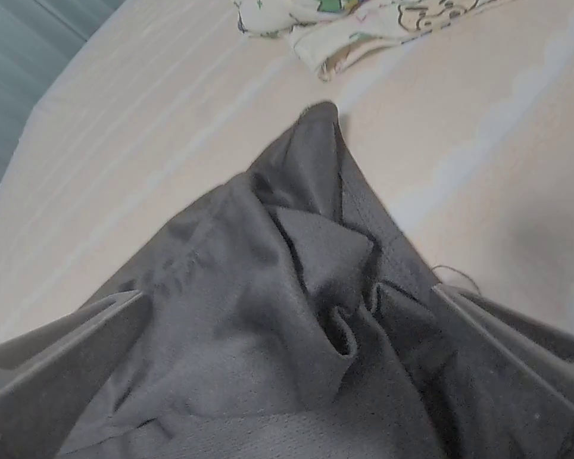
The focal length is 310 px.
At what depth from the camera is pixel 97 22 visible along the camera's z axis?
1094 millimetres

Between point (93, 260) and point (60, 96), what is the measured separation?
0.776 metres

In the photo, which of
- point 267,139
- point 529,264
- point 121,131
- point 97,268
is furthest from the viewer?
point 121,131

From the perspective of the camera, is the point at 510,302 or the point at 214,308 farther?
the point at 214,308

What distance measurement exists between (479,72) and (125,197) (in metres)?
0.287

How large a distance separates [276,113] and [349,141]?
6.2 cm

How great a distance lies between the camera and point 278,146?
164 millimetres

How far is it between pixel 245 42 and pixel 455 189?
23.0 cm

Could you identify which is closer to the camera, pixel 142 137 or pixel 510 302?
pixel 510 302

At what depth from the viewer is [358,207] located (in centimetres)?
14.1

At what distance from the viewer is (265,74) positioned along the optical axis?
21.7 cm

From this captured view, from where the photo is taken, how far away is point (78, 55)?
866 mm

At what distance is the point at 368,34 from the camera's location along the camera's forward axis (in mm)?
155

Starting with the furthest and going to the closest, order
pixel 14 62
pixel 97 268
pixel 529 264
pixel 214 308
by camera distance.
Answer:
pixel 14 62 > pixel 97 268 > pixel 214 308 > pixel 529 264

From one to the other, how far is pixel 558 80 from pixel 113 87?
53.9 centimetres

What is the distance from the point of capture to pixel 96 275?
0.815 ft

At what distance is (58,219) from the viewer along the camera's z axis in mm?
342

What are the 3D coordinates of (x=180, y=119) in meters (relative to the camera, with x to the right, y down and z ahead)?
(-0.097, -0.096, 0.258)

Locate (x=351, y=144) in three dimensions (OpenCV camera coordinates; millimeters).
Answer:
(34, -44, 158)

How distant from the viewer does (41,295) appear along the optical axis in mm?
303

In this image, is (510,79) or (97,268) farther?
(97,268)

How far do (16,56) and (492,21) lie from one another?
1.870m

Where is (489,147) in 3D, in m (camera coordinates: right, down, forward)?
(0.090, -0.031, 0.119)
